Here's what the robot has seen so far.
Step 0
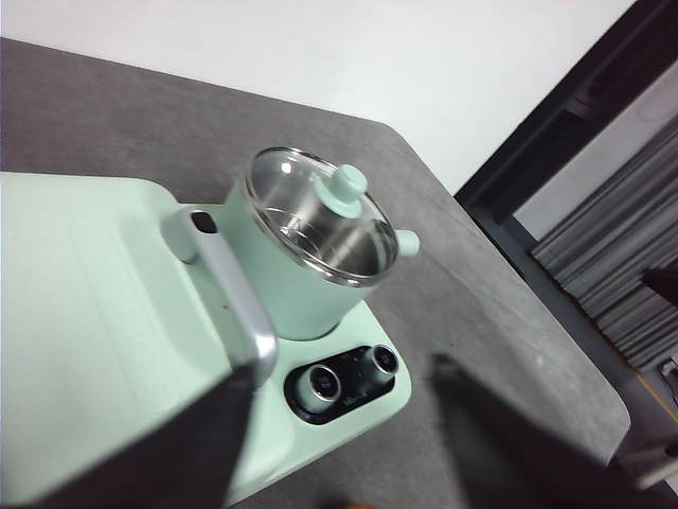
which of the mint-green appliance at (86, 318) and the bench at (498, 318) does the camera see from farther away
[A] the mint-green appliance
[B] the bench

[B] the bench

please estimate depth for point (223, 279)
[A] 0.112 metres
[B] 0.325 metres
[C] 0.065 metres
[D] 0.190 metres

[B] 0.325 metres

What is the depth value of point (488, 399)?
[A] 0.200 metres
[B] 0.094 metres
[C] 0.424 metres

[B] 0.094 metres

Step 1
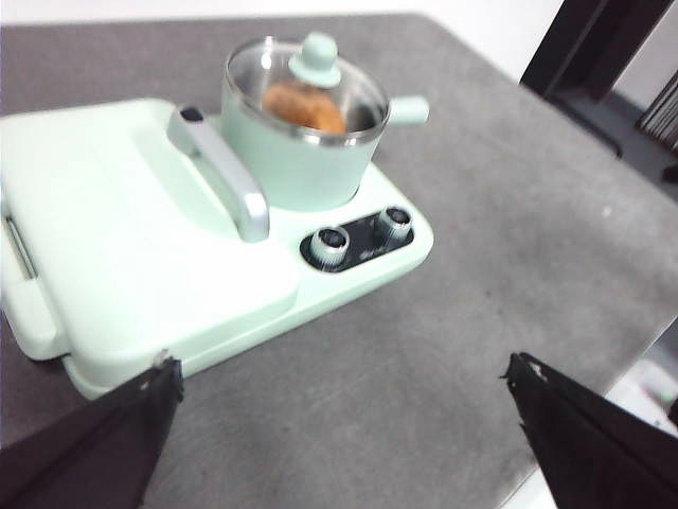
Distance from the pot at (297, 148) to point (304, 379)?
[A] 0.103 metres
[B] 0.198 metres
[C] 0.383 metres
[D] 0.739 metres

[B] 0.198 metres

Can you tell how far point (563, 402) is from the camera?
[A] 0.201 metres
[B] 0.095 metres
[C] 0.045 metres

[B] 0.095 metres

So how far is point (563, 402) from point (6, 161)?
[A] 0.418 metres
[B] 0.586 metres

[A] 0.418 metres

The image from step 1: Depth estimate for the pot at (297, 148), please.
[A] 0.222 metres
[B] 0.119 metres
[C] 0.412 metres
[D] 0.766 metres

[C] 0.412 metres

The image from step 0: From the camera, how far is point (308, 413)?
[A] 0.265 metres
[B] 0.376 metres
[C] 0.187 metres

[B] 0.376 metres

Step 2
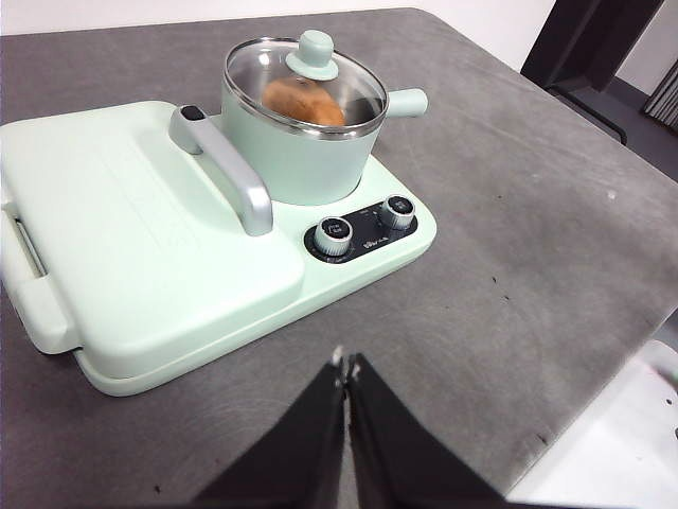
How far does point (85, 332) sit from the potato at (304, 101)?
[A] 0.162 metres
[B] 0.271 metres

[B] 0.271 metres

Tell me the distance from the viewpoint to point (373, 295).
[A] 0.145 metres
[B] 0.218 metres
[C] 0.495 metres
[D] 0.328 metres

[C] 0.495 metres

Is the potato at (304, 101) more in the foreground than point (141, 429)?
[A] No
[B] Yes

[A] No

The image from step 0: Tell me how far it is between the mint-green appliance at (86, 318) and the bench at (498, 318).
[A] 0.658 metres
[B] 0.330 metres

[A] 0.658 metres

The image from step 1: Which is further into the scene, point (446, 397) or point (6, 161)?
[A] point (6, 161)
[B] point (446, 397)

[B] point (446, 397)

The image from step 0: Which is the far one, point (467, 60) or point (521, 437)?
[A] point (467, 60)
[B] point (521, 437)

[A] point (467, 60)

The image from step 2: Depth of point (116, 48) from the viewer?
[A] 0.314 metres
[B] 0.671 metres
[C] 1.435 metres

[B] 0.671 metres

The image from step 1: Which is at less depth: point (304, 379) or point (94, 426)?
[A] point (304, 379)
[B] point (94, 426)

[B] point (94, 426)

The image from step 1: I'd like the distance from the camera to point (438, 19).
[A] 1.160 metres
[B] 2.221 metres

[A] 1.160 metres

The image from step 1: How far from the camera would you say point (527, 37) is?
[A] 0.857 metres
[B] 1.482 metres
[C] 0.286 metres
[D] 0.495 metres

[B] 1.482 metres

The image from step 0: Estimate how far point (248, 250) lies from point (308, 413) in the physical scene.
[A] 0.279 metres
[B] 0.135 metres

[B] 0.135 metres

